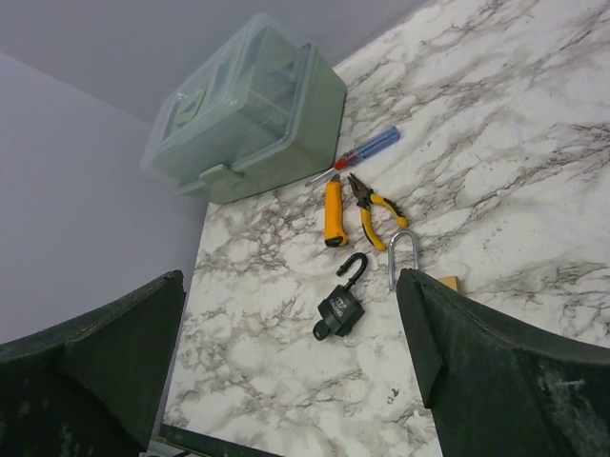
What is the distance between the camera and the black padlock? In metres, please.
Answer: 0.499 m.
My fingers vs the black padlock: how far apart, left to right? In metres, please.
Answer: 0.049 m right.
